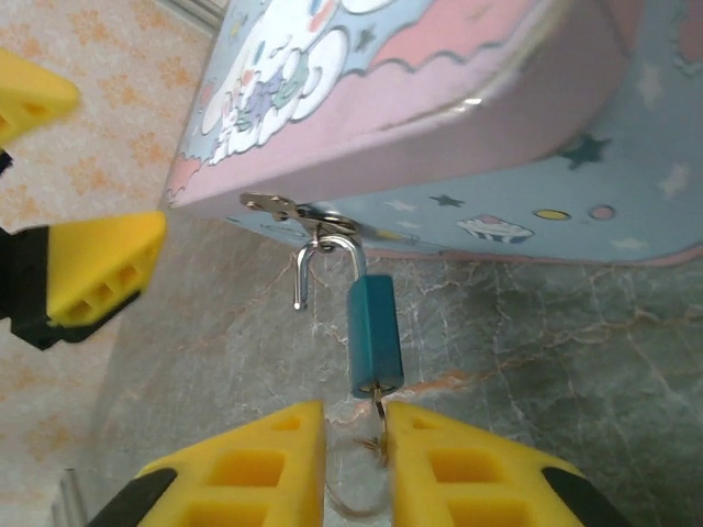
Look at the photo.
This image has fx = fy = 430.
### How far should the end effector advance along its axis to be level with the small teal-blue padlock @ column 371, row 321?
0.017 metres

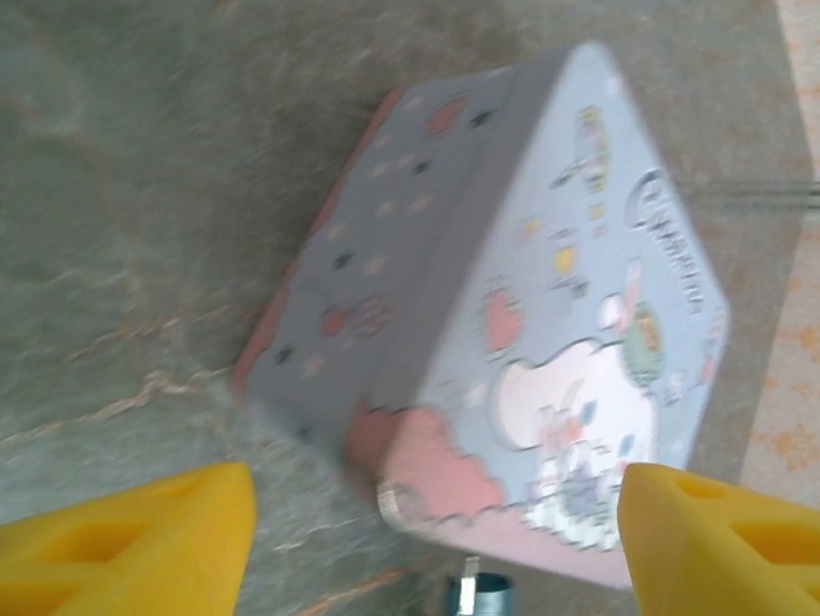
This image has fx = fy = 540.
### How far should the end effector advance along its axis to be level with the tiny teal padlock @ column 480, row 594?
0.093 metres

